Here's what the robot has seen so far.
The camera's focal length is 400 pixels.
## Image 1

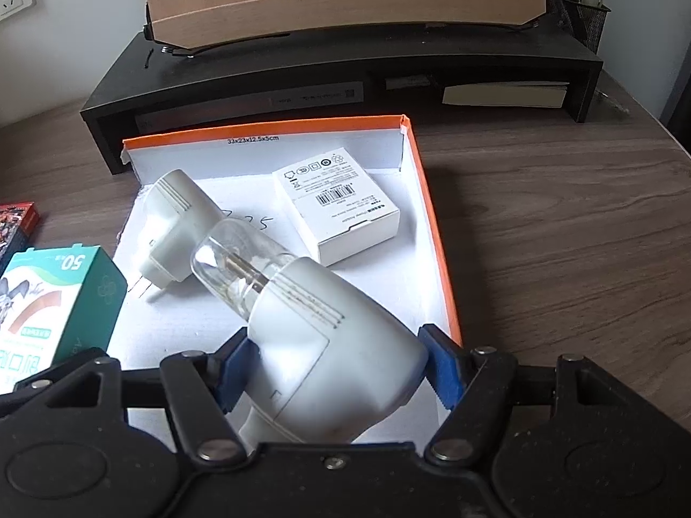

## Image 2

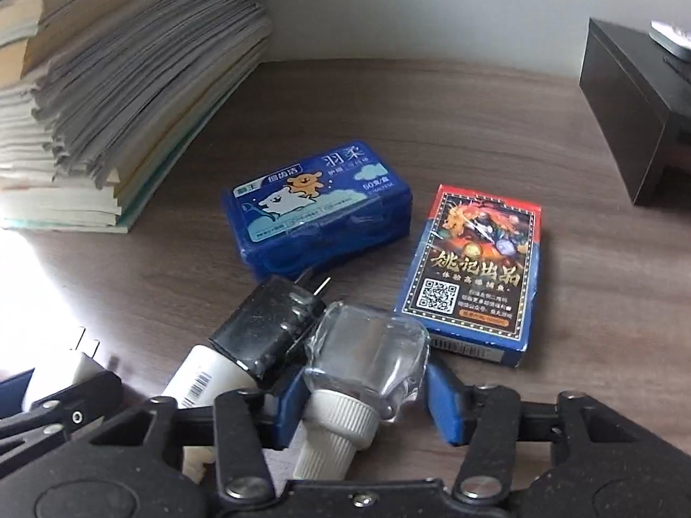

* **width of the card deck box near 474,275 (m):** 0.059
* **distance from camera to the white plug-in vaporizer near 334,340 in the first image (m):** 0.108
